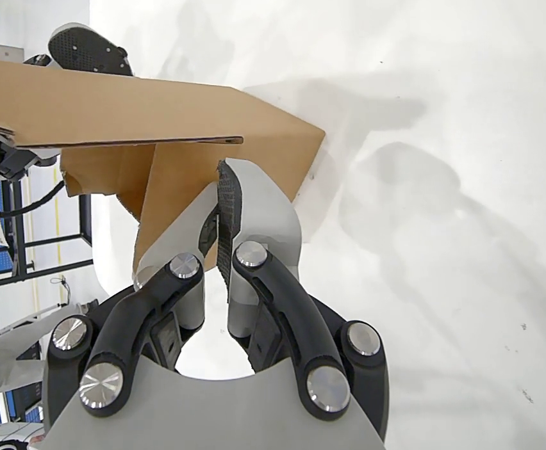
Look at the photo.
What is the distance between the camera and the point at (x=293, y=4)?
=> I'd estimate 6.9 inches.
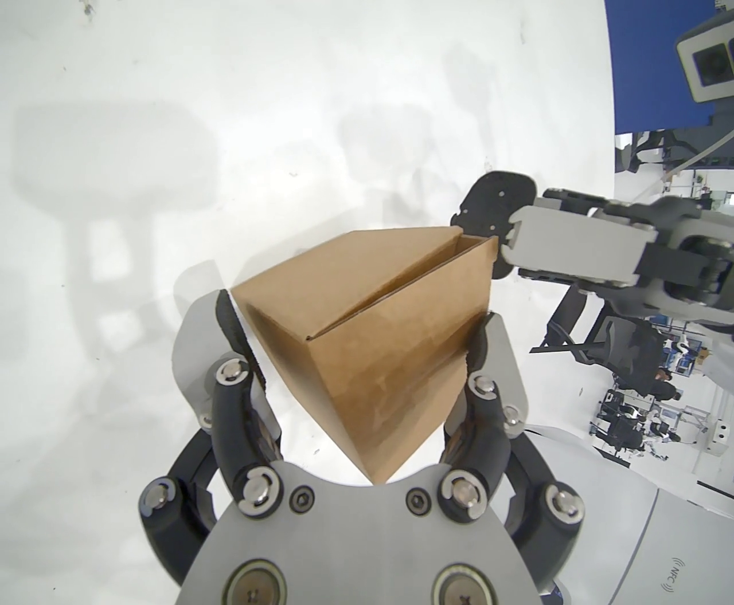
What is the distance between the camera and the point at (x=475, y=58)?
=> I'd estimate 8.0 inches.
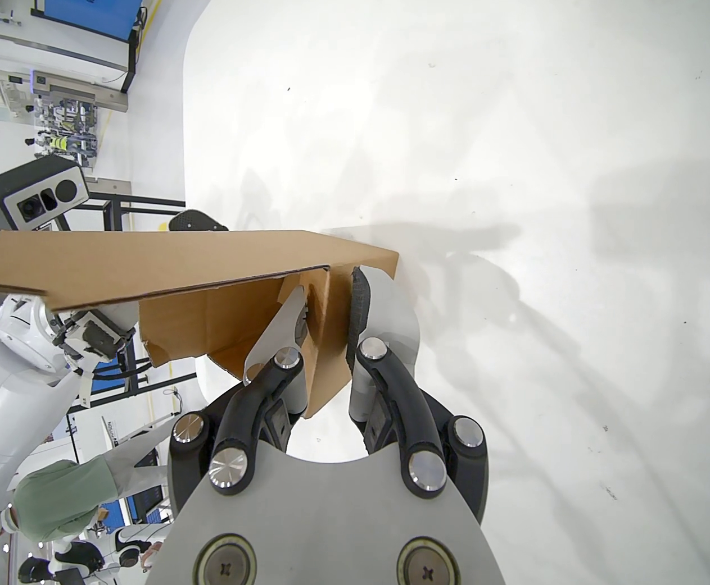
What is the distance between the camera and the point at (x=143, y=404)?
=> I'd estimate 127.7 inches.
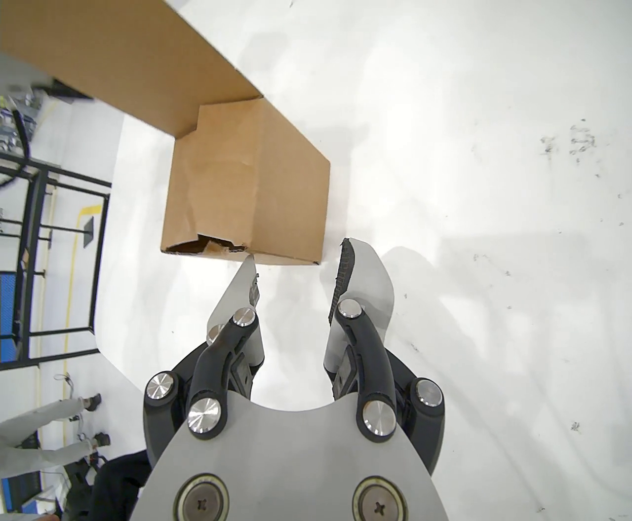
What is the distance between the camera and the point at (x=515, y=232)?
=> I'd estimate 4.7 inches.
